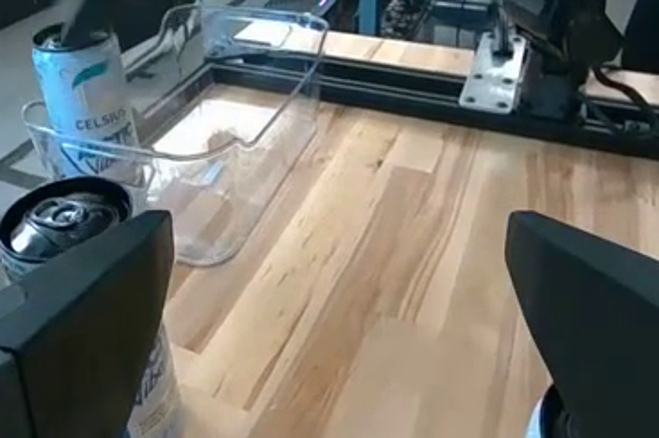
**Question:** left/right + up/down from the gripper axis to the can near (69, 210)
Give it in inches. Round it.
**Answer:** Move the gripper 4 in to the left and 2 in down.

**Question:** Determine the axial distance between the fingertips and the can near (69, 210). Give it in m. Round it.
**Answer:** It's 0.12 m.

